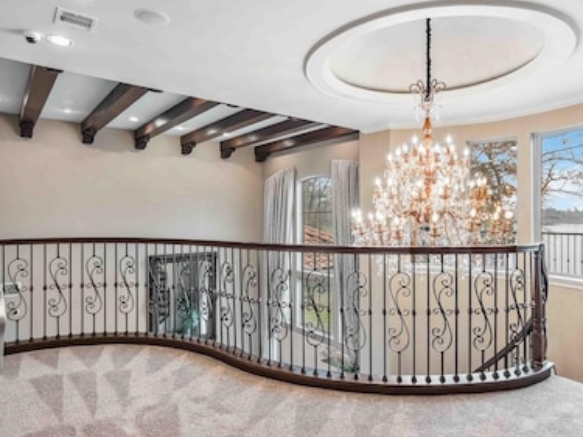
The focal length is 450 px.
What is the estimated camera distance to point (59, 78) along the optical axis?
4939mm

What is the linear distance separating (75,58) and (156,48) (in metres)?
0.72

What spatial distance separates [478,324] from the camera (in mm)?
5489

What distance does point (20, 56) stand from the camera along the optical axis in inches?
145

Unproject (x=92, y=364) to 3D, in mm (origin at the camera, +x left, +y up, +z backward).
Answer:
(1582, -1182, -3689)

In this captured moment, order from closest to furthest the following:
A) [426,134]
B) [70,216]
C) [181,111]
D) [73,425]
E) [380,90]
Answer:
[73,425] → [426,134] → [380,90] → [181,111] → [70,216]

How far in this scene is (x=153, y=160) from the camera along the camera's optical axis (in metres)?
7.45

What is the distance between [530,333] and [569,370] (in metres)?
1.88

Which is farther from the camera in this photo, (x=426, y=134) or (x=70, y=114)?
(x=70, y=114)

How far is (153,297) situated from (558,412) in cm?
585

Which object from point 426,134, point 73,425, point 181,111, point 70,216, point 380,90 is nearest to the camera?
point 73,425

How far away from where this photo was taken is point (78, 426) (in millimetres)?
2565

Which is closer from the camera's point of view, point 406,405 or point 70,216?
point 406,405

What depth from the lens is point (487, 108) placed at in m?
4.95

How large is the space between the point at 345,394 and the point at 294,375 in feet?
1.32

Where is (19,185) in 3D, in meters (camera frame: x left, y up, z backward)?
(3.68, 0.44, -6.42)

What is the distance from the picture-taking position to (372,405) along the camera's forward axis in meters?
2.78

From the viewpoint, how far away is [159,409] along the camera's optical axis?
9.11ft

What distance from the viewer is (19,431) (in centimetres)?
253

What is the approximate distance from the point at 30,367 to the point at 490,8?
4195mm

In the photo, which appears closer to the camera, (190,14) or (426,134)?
(190,14)

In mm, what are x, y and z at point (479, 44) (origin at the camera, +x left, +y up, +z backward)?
(-1811, 1659, -4169)

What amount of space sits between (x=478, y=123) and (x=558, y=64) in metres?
1.96
